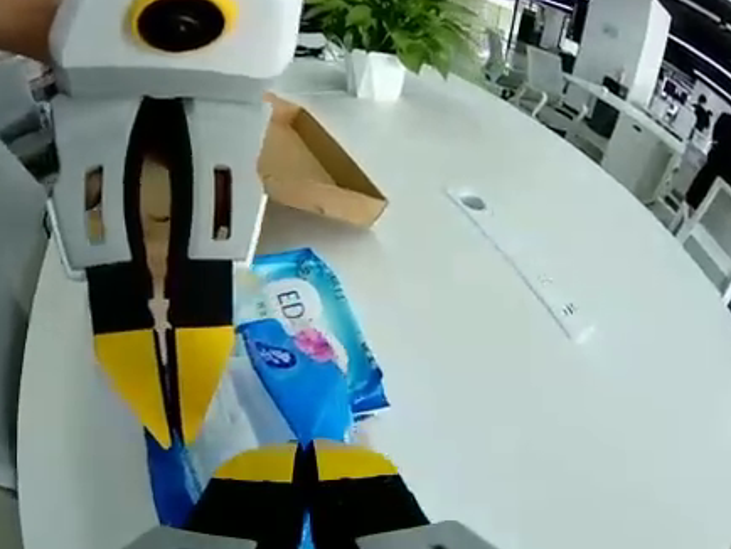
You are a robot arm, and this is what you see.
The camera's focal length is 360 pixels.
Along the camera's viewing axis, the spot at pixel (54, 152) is 3.1 inches out.
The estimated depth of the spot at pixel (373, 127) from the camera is 25.9 inches.
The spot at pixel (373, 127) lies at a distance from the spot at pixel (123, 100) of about 24.6 inches.
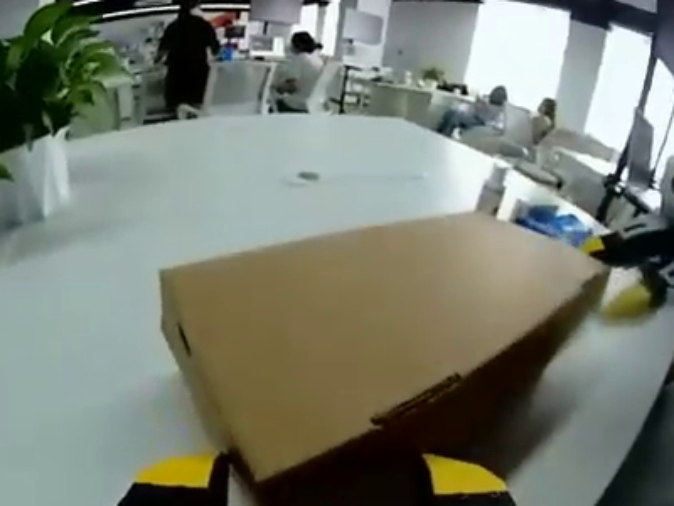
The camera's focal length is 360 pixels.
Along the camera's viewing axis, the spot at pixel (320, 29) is 224.1 inches out.
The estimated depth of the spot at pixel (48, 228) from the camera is 15.4 inches.
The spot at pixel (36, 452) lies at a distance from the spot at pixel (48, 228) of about 14.3 inches.
